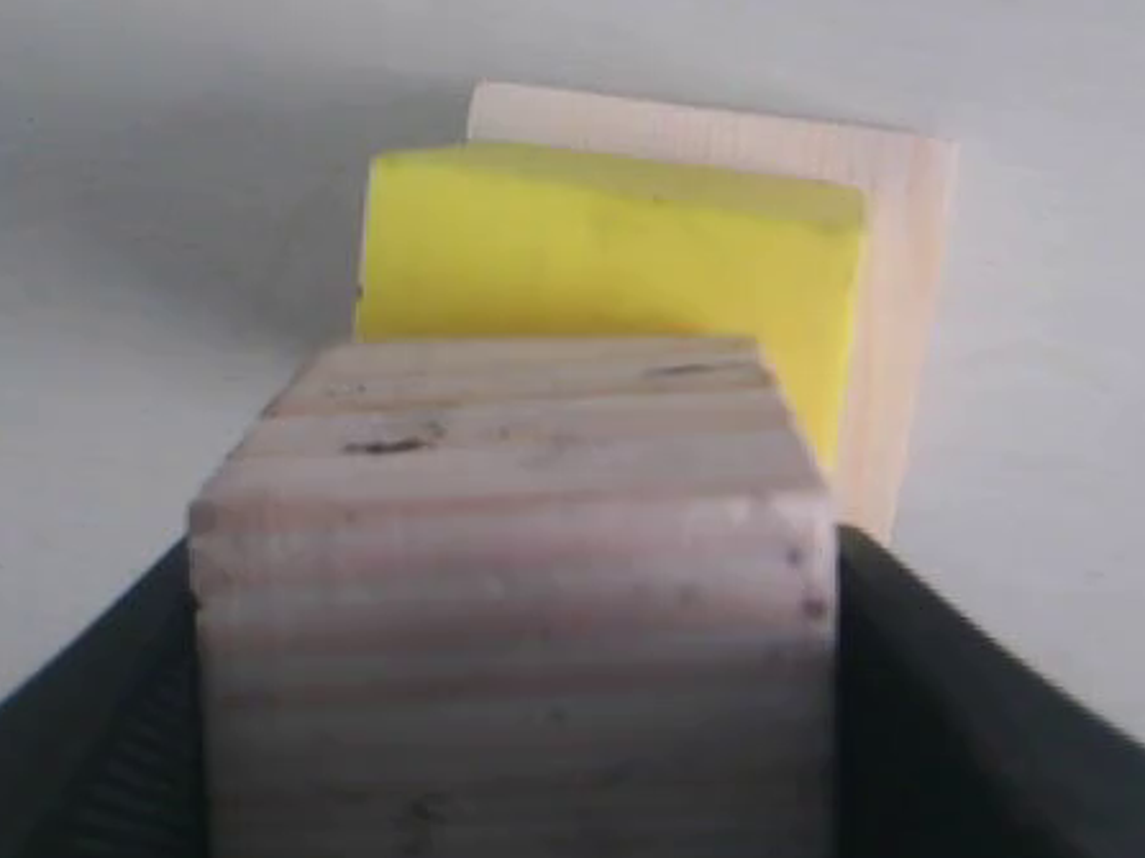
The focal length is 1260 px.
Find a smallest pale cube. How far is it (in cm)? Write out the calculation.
Pixel: (513, 580)
Edge pixels: (201, 637), (833, 637)
Apparent size = 833 - 201 = 632 px
Actual size ~ 4.6 cm
Depth = focal length * actual size / apparent size = 1260 * 4.6 / 632 = 9.2 cm
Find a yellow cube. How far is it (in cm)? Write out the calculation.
Pixel: (495, 239)
Edge pixels: (361, 266), (851, 328)
Apparent size = sqrt((851 - 361)**2 + (328 - 266)**2) = 494 px
Actual size ~ 5.9 cm
Depth = focal length * actual size / apparent size = 1260 * 5.9 / 494 = 15.0 cm
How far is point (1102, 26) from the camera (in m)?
0.258
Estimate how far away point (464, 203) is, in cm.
15.2
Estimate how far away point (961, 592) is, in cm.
28.0
